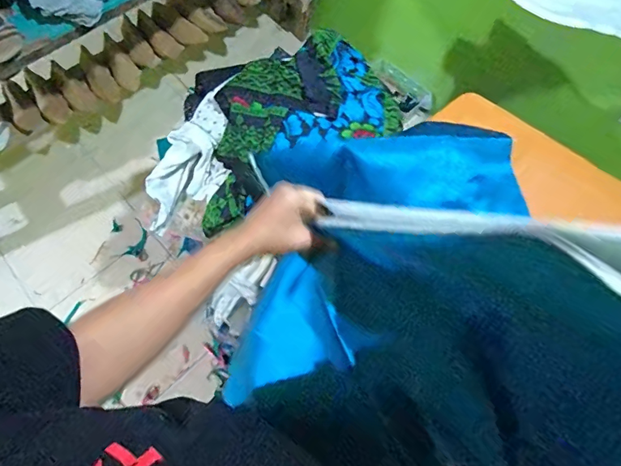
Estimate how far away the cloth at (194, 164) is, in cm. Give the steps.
Edges: (233, 76), (157, 234)
Real size ≈ 37.9 cm
Apparent size = √((233 - 157)² + (234 - 76)²) = 175 px
Focal length ≈ 440 px
Distance = focal length · real size / apparent size = 440 · 37.9 / 175 = 95.3 cm
